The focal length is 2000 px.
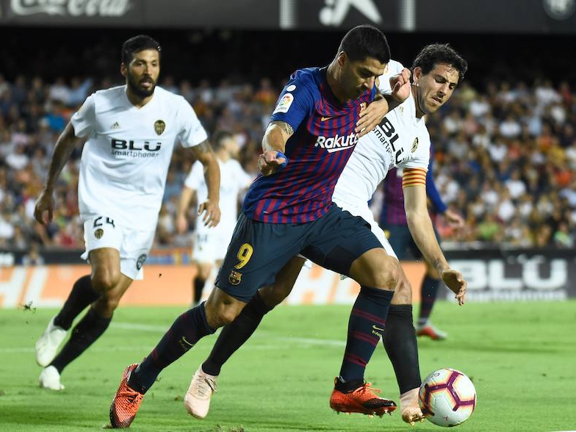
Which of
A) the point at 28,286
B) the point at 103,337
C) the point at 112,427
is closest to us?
the point at 112,427

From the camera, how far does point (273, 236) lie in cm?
1130

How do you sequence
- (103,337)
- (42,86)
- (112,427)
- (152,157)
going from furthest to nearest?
1. (42,86)
2. (103,337)
3. (152,157)
4. (112,427)

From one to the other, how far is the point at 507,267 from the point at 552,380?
74.7 feet

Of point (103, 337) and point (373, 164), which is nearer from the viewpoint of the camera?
point (373, 164)

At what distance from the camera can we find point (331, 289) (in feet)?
121

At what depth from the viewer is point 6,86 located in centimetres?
4573

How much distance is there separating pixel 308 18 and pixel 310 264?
1278 inches

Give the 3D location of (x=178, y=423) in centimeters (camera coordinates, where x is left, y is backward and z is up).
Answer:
(64, -1180, -122)

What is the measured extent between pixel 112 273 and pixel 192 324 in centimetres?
298

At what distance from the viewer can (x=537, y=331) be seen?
2585 centimetres

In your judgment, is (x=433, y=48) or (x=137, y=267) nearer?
(x=433, y=48)

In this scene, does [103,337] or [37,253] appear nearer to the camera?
[103,337]

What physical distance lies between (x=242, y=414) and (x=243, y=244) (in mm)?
1646

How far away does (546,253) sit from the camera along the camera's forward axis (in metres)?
39.0

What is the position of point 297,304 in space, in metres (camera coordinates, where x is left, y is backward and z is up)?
(-0.18, -36.47, -1.61)

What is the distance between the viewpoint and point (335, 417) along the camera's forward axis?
12392mm

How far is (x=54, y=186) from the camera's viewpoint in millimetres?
14768

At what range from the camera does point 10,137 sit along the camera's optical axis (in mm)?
42981

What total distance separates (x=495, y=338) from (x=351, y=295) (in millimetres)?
12968

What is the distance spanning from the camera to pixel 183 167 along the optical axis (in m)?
43.4

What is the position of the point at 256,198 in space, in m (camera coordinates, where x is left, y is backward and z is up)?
(0.18, -11.46, 0.10)

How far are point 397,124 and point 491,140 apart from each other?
36.6 m
